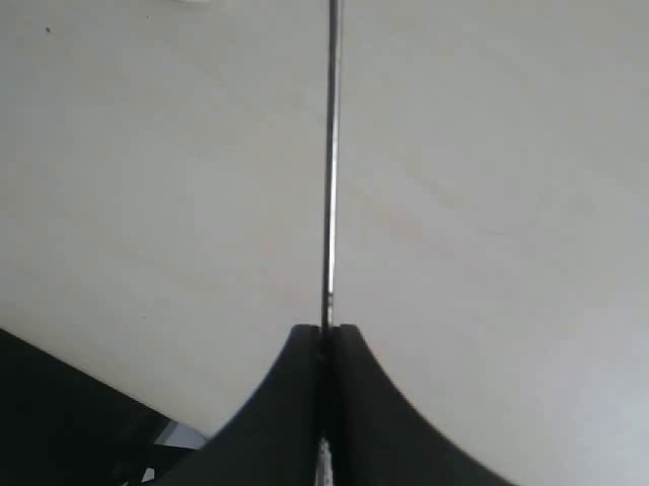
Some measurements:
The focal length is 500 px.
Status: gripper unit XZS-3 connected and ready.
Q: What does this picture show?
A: It shows a thin metal rod extending from between dark gripper fingers over a pale, mostly bare surface.
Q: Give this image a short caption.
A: Thin metal rod at dark gripper fingers
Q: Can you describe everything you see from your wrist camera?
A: A thin, shiny metal rod runs from the top of the view down to a pair of dark gripper fingers at the bottom. Behind it is a plain, pale surface with a small dark speck near the top left. The lower-left corner is mostly black, with a small greyish patch beside the pale surface's edge.
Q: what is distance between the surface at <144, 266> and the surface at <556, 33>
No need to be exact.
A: 292 mm
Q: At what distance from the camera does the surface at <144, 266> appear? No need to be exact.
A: 302 mm
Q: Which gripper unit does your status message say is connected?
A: XZS-3
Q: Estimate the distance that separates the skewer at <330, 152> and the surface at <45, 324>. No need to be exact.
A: 199 mm
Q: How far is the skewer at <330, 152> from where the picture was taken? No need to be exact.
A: 306 mm
